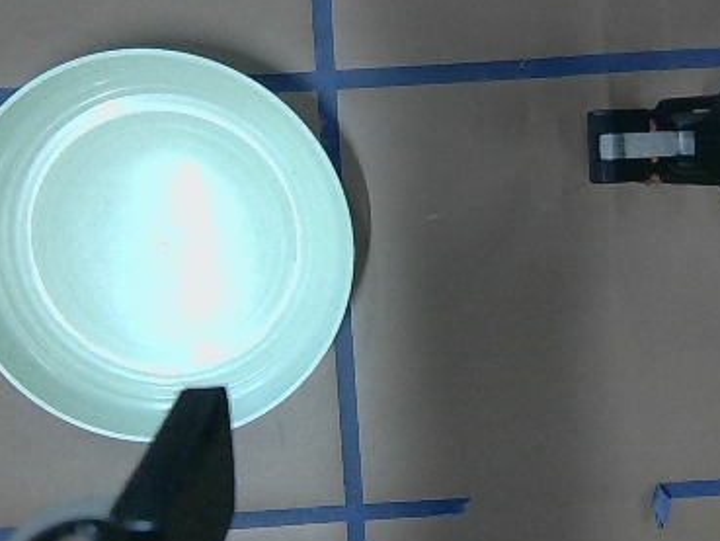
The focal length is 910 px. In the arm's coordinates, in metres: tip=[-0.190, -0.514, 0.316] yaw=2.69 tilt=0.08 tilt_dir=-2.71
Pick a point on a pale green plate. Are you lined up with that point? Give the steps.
Pale green plate: pixel (155, 237)
Going straight down, the gripper lands at: (440, 180)
Error right in the image ≈ -0.145 m
Error up in the image ≈ -0.026 m
Image right, in the arm's axes = (cos(yaw), sin(yaw)) = (cos(2.69), sin(2.69)) = (-0.900, 0.436)
Image up, in the arm's axes = (-sin(yaw), cos(yaw)) = (-0.436, -0.900)
Move = error right × image right + error up × image up = -0.145 × (-0.900, 0.436) + (-0.026) × (-0.436, -0.900) = (0.142, -0.040) m
Goal = tip + move = (-0.190, -0.514) + (0.142, -0.040) = (-0.048, -0.554) m
Length of the move = √(0.142² + (-0.040)²) = 0.148 m
Lined up (within 0.02 m)? 0.148 ≥ 0.02, so no
